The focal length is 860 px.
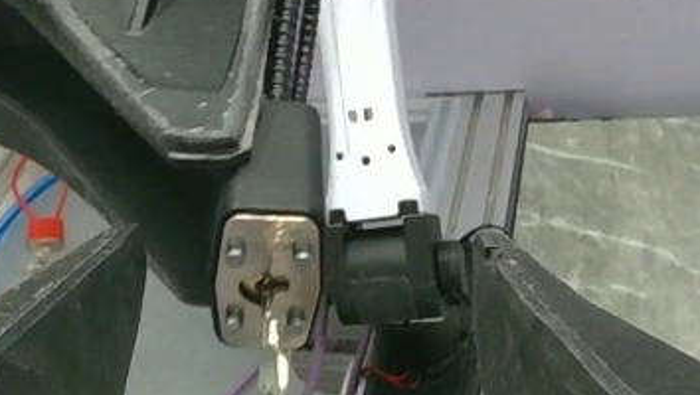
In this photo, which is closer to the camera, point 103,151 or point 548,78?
point 103,151

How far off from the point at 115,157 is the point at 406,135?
0.373 m

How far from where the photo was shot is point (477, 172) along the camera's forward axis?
30.25 inches

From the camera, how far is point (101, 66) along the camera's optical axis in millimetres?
150

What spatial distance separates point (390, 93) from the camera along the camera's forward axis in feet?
1.781

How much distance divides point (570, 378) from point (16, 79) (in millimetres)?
164

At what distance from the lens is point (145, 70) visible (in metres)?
0.149

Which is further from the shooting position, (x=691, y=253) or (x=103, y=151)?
(x=691, y=253)

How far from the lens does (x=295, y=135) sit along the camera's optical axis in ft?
0.491

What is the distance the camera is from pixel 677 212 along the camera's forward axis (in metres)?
0.684

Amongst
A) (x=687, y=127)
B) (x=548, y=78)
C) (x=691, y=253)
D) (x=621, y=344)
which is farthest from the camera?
(x=548, y=78)

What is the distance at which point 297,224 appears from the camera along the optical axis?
13.7 cm

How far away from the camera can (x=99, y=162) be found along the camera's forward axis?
18.5 cm

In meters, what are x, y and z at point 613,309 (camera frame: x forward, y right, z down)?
(0.639, 0.193, 0.081)

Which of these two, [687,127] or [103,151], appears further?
[687,127]

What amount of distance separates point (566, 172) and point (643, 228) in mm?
90

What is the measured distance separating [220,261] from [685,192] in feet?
2.051

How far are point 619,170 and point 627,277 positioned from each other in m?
0.116

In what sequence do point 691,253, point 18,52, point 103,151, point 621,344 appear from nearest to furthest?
point 621,344 → point 103,151 → point 18,52 → point 691,253

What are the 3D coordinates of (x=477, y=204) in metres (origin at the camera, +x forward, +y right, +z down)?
(0.742, 0.109, 0.005)

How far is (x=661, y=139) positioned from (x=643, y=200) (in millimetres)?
75

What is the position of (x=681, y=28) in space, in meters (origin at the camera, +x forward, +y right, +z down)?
(0.732, 0.284, -0.146)

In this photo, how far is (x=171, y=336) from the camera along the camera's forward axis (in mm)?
722
